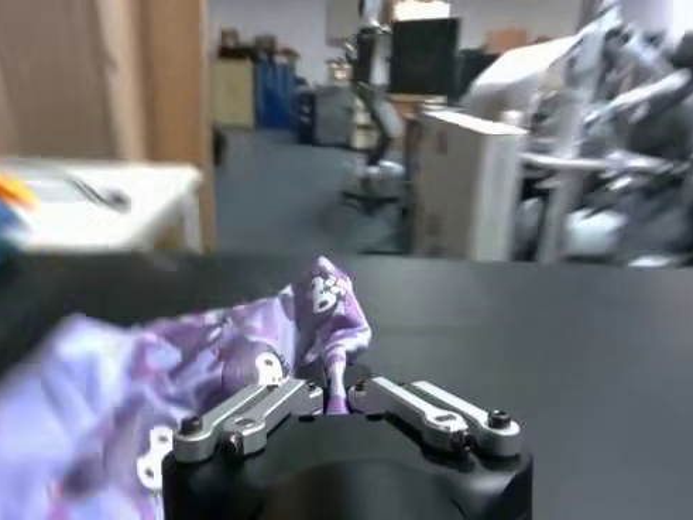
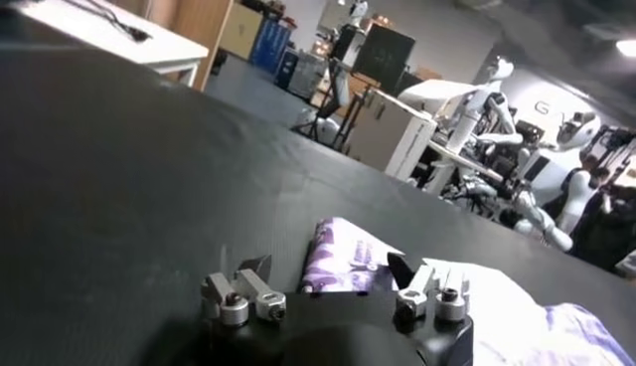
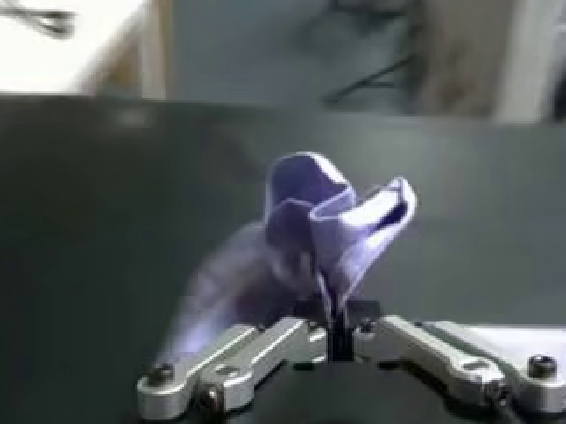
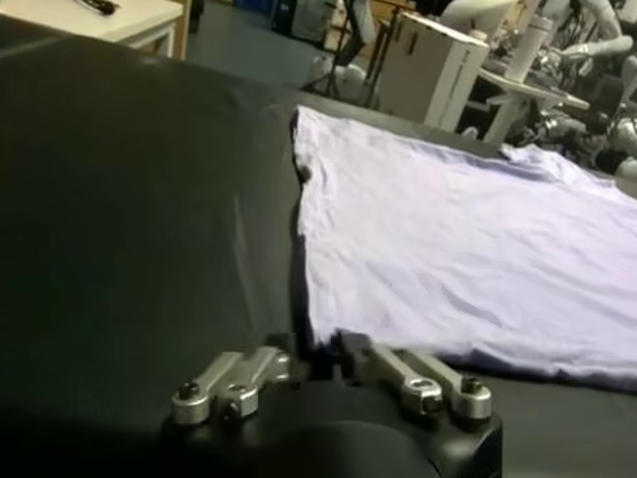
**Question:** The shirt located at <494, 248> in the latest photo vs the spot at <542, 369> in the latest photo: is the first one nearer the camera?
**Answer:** No.

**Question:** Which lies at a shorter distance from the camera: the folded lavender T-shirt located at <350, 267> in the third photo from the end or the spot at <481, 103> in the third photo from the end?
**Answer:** The folded lavender T-shirt located at <350, 267> in the third photo from the end.

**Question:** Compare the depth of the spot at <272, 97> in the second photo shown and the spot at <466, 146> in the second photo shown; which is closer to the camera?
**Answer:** The spot at <466, 146> in the second photo shown.

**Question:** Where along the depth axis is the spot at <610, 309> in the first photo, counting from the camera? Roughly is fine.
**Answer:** 0.6m.

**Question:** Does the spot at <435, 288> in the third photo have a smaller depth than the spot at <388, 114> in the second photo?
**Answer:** Yes.

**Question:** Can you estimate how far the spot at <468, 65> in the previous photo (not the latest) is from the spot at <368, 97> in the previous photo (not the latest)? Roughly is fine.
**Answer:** 1.0m.

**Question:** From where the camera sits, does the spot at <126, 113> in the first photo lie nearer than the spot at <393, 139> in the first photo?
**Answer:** Yes.

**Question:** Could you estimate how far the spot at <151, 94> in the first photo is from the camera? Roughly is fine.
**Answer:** 2.1m.

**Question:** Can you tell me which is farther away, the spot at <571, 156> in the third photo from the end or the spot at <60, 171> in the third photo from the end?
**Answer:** The spot at <571, 156> in the third photo from the end.

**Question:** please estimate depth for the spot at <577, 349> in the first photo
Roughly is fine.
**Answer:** 0.5m.

